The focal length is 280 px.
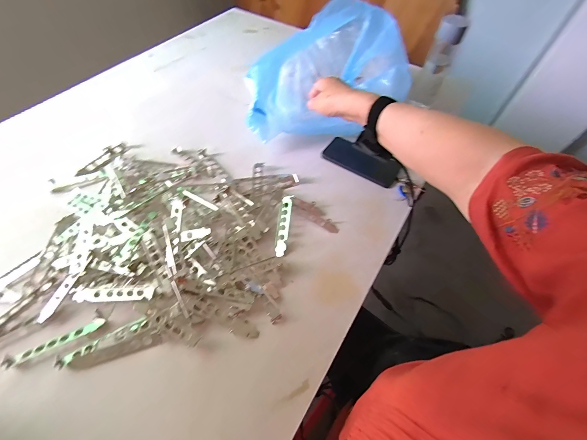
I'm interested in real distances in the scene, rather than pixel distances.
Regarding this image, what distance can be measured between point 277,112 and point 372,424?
58.9cm

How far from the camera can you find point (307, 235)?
515 mm

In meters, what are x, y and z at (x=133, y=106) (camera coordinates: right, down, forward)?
(-0.476, -0.336, 0.838)

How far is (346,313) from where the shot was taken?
43.6cm

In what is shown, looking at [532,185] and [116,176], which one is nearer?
[532,185]

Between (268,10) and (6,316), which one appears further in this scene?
(268,10)

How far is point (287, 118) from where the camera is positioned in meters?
0.644

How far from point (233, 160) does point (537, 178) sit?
519mm

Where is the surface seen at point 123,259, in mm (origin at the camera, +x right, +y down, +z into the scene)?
(-268, 62, 446)

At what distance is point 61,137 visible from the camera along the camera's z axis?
0.806 metres

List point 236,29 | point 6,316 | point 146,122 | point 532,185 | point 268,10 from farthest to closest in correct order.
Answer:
point 268,10 → point 236,29 → point 146,122 → point 6,316 → point 532,185

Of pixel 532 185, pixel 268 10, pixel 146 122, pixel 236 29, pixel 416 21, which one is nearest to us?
pixel 532 185

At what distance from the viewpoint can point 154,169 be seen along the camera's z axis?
0.590m

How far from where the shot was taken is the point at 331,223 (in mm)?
528

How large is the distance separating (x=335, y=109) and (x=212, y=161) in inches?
11.12

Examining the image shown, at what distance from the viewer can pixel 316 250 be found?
19.72 inches

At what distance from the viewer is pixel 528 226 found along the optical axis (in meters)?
0.257

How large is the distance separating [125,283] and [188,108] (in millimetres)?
528

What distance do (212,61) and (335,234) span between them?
2.375 feet

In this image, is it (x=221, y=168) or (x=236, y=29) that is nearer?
(x=221, y=168)

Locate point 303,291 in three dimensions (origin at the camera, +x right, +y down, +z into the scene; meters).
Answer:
(0.016, 0.116, 0.454)

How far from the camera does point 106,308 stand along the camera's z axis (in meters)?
0.418

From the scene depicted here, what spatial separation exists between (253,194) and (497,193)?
1.277 feet
